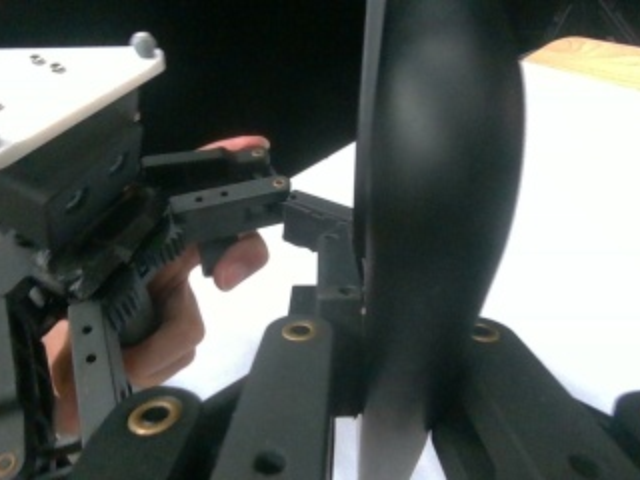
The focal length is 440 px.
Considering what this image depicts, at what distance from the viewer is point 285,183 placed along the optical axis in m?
0.179

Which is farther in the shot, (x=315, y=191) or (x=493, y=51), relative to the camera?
(x=315, y=191)

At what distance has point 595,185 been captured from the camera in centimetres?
33.4

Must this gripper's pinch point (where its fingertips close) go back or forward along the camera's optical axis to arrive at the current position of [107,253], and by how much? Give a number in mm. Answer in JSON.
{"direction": "forward", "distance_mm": 34}

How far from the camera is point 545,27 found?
135.6 cm

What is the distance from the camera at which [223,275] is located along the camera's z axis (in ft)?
0.605

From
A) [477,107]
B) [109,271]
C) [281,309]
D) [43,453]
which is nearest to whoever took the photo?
[477,107]

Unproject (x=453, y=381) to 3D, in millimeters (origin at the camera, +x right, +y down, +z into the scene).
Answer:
(19, 21, 63)

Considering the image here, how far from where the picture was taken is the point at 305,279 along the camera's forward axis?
0.377m

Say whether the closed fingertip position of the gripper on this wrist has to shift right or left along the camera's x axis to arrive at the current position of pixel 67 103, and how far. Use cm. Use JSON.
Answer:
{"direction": "left", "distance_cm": 8.1}

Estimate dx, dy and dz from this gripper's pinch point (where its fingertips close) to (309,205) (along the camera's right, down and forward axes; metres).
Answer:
(-0.013, -0.020, 0.061)

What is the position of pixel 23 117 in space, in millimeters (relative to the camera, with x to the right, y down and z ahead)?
(-81, -33, 117)

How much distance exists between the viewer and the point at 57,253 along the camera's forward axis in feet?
0.473

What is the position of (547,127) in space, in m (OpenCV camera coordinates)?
(0.212, -0.106, 0.405)

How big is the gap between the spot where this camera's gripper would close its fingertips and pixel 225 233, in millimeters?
81

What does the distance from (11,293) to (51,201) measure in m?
0.035

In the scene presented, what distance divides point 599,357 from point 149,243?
0.806 ft

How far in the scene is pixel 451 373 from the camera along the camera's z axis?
6.2cm

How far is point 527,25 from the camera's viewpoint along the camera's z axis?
1.365m

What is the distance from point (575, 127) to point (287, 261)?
289mm

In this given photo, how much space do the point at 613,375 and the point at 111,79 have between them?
0.904ft

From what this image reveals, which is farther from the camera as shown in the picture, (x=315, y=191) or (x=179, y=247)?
(x=315, y=191)

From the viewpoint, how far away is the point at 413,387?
6.2cm

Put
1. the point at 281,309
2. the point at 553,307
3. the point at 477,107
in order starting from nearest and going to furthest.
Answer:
the point at 477,107, the point at 553,307, the point at 281,309

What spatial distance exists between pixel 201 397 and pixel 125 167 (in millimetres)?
227

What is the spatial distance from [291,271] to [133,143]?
0.248 m
